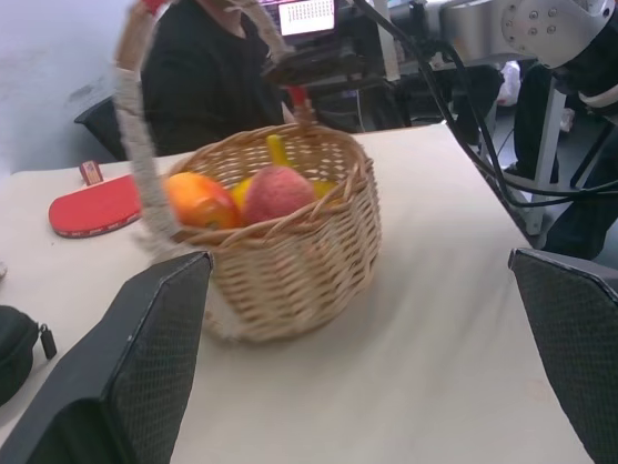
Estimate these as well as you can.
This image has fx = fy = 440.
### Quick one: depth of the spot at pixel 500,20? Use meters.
0.298

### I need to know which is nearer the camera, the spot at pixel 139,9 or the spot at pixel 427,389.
spot at pixel 139,9

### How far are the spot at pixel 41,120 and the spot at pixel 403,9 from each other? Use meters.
0.782

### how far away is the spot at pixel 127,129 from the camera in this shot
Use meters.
0.241

